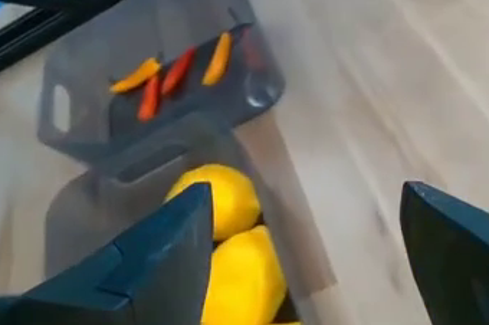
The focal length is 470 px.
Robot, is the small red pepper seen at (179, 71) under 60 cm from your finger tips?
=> Yes
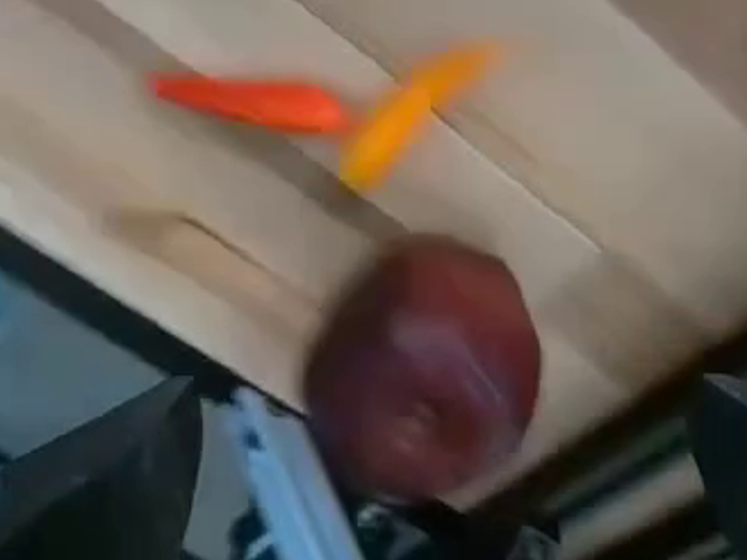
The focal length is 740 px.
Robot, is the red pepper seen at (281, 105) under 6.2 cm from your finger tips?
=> No
